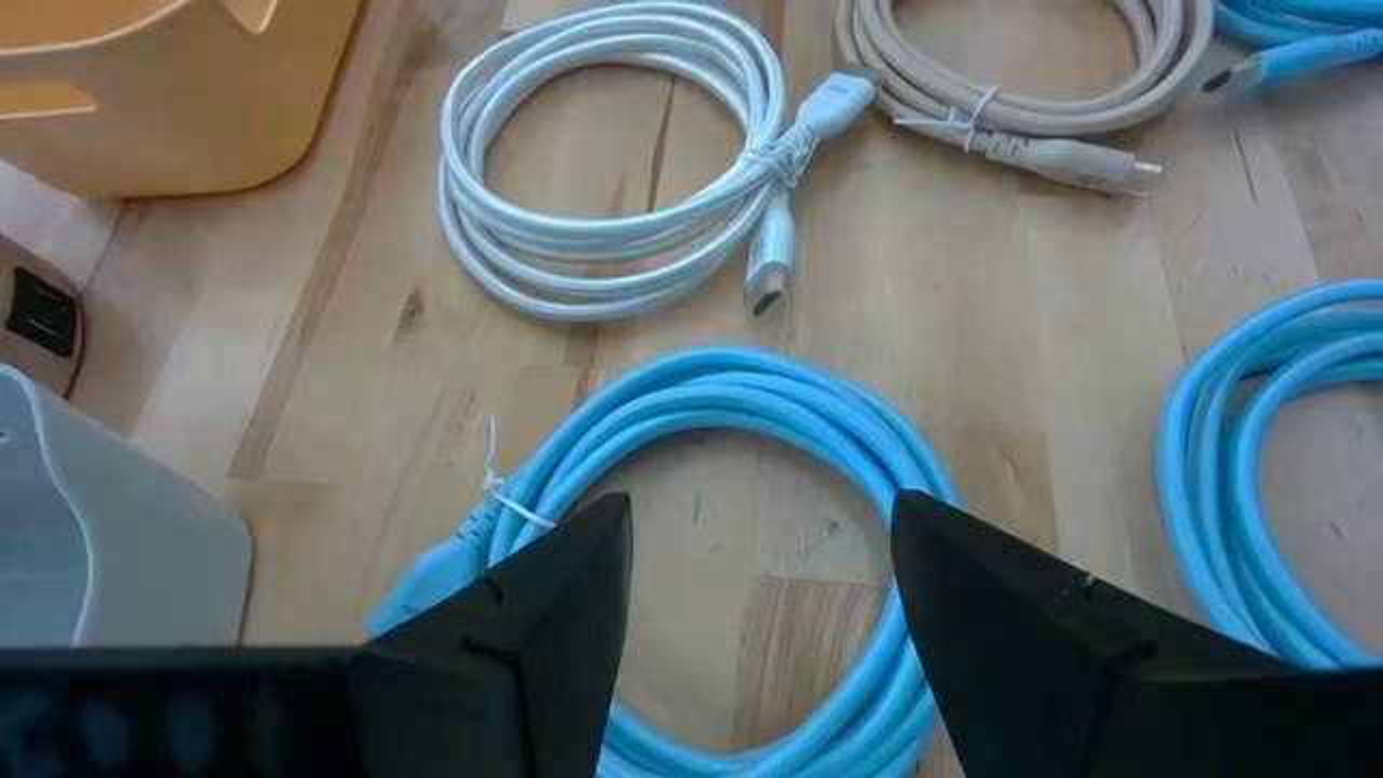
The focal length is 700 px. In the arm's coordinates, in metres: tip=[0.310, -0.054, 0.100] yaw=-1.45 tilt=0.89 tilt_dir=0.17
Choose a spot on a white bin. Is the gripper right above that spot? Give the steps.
White bin: at (122, 543)
Spot straight below the gripper: (759, 645)
Offset right in the image ≈ -0.152 m
Offset up in the image ≈ 0.016 m
Image right, in the arm's axes = (cos(yaw), sin(yaw)) = (cos(-1.45), sin(-1.45)) = (0.121, -0.993)
Image up, in the arm's axes = (-sin(yaw), cos(yaw)) = (0.993, 0.121)
Move = offset right × image right + offset up × image up = -0.152 × (0.121, -0.993) + 0.016 × (0.993, 0.121) = (-0.003, 0.153) m
Goal = tip + move = (0.310, -0.054) + (-0.003, 0.153) = (0.307, 0.099) m
Length of the move = √((-0.003)² + 0.153²) = 0.153 m
Lined up (within 0.02 m)? 0.153 ≥ 0.02, so no
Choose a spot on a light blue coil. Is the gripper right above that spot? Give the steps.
Light blue coil: at (722, 387)
Spot straight below the gripper: (759, 645)
Offset right in the image ≈ -0.008 m
Offset up in the image ≈ 0.069 m
Image right, in the arm's axes = (cos(yaw), sin(yaw)) = (cos(-1.45), sin(-1.45)) = (0.121, -0.993)
Image up, in the arm's axes = (-sin(yaw), cos(yaw)) = (0.993, 0.121)
Move = offset right × image right + offset up × image up = -0.008 × (0.121, -0.993) + 0.069 × (0.993, 0.121) = (0.068, 0.016) m
Goal = tip + move = (0.310, -0.054) + (0.068, 0.016) = (0.378, -0.038) m
Length of the move = √(0.068² + 0.016²) = 0.070 m
Lined up (within 0.02 m)? 0.070 ≥ 0.02, so no
